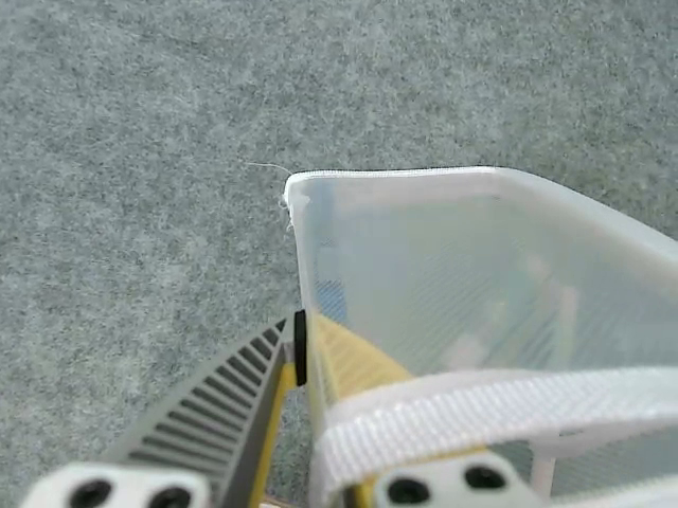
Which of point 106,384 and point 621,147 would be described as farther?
point 621,147

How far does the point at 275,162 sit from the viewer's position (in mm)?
260

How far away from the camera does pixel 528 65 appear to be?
278 millimetres

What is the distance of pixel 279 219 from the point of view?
0.855 feet

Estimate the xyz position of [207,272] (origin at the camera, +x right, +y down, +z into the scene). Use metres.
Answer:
(-0.064, 0.013, 0.256)

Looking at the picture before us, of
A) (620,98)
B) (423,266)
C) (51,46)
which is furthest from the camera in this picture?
(620,98)

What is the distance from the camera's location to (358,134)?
10.44 inches

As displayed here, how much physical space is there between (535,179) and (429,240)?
0.326ft

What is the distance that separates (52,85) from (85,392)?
0.157 metres

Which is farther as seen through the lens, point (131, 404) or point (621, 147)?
point (621, 147)

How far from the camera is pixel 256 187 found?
0.849ft

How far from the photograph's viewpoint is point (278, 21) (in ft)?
0.846

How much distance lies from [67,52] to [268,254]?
0.144 m

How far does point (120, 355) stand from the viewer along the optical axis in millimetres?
252

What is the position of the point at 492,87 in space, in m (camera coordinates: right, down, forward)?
(0.094, -0.091, 0.276)

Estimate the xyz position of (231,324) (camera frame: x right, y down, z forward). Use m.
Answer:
(-0.051, 0.041, 0.259)

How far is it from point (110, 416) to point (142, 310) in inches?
2.26

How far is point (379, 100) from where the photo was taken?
0.874 feet

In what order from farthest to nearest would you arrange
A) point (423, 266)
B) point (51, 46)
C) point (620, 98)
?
point (620, 98)
point (51, 46)
point (423, 266)

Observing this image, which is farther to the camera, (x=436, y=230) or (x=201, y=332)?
(x=201, y=332)

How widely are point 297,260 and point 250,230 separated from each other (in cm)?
3.3

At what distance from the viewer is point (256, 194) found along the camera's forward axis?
25.9 centimetres

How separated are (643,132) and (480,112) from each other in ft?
0.341
